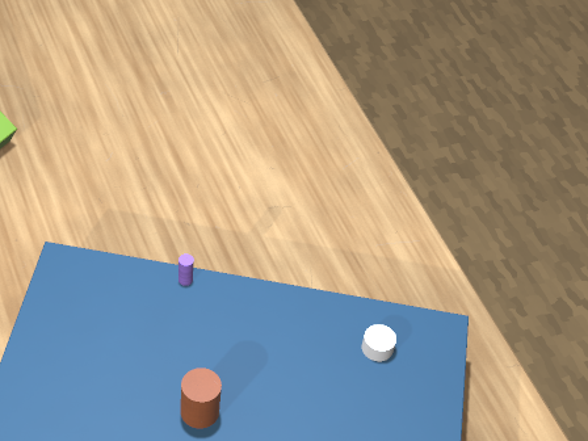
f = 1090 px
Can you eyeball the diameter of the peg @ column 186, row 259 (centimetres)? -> 0.7 cm
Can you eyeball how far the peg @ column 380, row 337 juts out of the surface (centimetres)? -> 0.8 cm
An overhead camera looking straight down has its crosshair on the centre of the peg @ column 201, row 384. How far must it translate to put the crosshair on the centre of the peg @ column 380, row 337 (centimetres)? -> 8.9 cm
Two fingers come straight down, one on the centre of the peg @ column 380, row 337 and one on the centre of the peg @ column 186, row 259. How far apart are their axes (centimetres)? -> 9.7 cm
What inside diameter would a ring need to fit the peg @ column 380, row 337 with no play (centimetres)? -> 1.5 cm
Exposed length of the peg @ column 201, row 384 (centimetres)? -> 2.2 cm
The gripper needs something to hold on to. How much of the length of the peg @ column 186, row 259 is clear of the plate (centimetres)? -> 1.5 cm
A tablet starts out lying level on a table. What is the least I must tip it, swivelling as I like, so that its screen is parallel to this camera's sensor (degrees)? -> 41°
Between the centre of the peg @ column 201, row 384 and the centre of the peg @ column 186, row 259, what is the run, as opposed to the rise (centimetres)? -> 7.3 cm
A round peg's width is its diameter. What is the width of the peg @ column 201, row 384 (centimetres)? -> 1.7 cm
